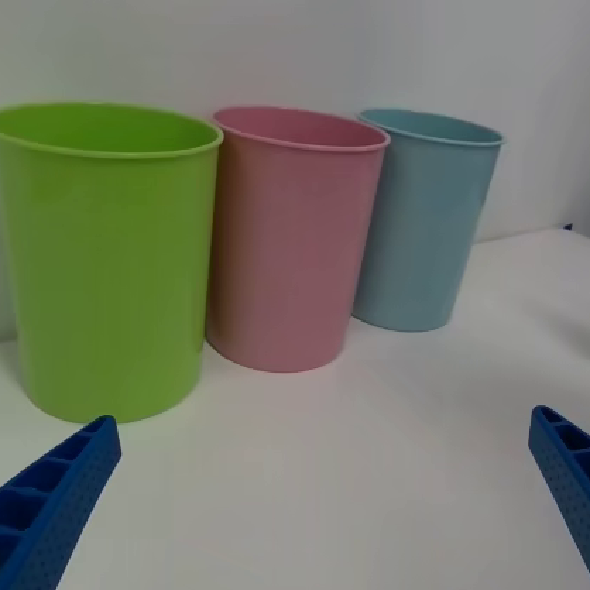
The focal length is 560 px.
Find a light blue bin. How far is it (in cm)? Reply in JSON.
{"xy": [431, 194], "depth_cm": 57.4}
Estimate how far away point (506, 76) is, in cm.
81.0
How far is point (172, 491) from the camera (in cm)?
39.4
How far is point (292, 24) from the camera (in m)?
0.574
